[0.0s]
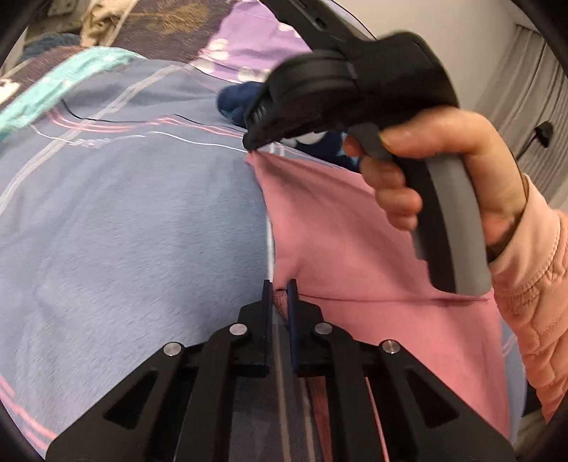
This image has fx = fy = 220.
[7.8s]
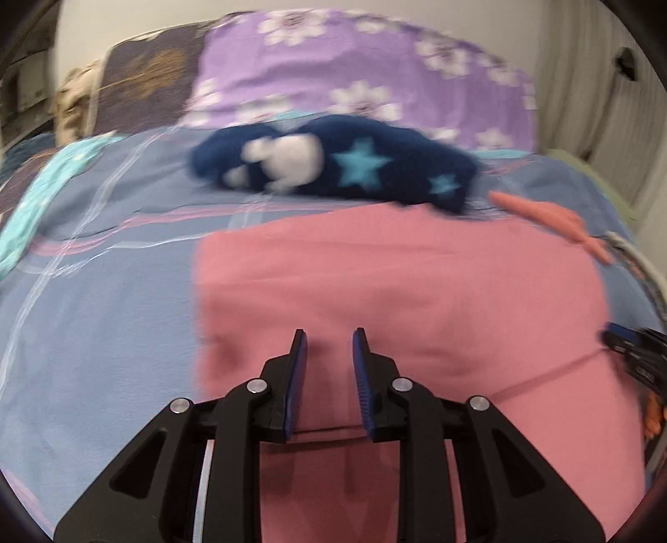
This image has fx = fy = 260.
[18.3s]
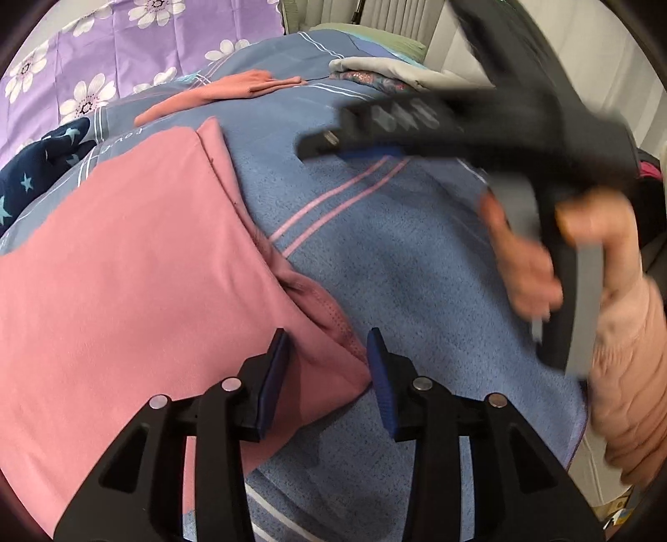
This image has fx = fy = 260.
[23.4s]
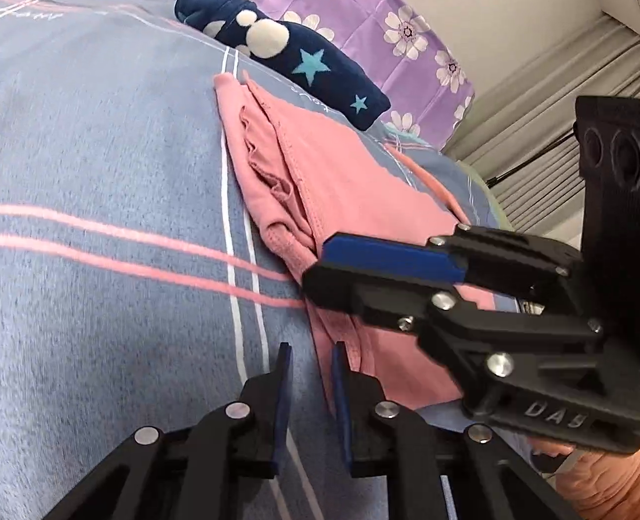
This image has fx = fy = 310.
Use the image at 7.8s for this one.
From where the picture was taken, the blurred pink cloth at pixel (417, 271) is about 174 millimeters away.
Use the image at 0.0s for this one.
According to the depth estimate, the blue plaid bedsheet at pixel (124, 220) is 120 millimeters from the camera.
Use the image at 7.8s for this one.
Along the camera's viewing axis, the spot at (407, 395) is 70 millimeters out.
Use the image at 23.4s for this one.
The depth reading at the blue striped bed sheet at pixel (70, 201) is 85 millimeters.
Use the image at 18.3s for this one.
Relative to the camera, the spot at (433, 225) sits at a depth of 165 millimeters.
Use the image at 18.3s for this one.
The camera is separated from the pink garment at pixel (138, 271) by 113 millimeters.
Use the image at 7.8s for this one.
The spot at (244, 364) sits 119 millimeters from the camera.
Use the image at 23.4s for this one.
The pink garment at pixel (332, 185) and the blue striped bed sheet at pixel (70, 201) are 158 millimeters apart.
